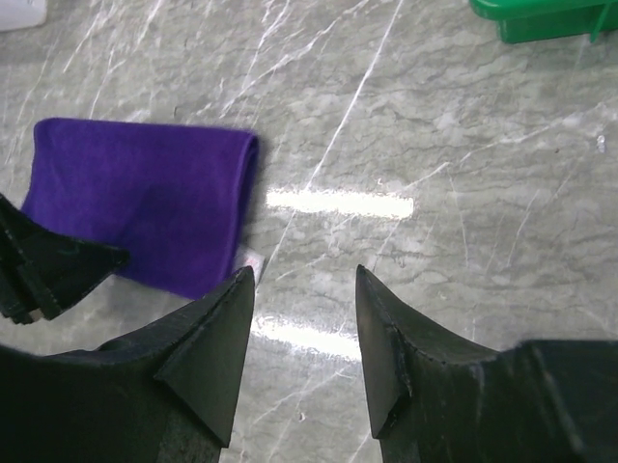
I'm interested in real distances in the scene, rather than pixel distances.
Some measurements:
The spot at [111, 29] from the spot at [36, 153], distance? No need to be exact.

164 mm

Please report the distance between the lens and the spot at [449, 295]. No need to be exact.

242 mm

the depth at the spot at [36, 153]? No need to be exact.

425 mm

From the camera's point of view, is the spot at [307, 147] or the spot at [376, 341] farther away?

the spot at [307, 147]

